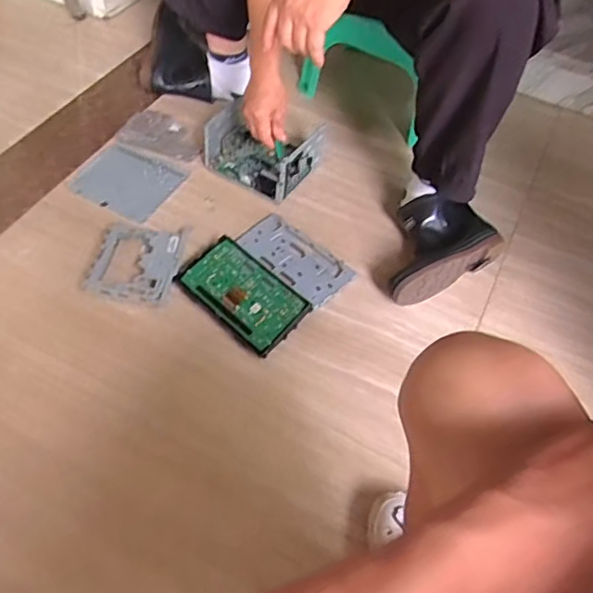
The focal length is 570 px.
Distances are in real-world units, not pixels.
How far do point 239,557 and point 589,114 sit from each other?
1096 mm

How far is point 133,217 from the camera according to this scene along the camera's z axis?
102.1 centimetres

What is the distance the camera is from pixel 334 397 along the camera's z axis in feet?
2.737

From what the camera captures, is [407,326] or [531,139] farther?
[531,139]

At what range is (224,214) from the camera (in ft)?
3.386

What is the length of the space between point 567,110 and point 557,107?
0.024 metres

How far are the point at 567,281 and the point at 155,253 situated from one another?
70.1cm

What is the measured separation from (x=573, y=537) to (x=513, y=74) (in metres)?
0.634

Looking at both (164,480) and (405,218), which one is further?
(405,218)

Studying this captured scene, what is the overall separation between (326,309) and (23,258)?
1.633 ft

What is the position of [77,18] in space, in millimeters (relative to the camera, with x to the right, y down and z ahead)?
(-516, -654, 1352)

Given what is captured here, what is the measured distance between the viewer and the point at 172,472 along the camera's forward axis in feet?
2.508

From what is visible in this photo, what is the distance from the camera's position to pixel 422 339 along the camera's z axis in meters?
0.911

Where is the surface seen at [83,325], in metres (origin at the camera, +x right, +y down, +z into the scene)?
(-0.322, 0.044, 0.870)

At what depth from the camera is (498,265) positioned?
98.0cm

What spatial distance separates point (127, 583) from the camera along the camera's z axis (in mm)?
683

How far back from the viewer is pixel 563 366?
91.9 centimetres

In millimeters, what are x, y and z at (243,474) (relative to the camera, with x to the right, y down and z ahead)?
(-71, 238, 764)

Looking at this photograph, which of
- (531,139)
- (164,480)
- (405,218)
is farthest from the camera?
(531,139)

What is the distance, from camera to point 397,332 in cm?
91.4

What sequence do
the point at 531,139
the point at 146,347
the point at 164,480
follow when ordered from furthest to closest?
the point at 531,139 > the point at 146,347 > the point at 164,480

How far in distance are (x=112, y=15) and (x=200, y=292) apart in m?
0.858
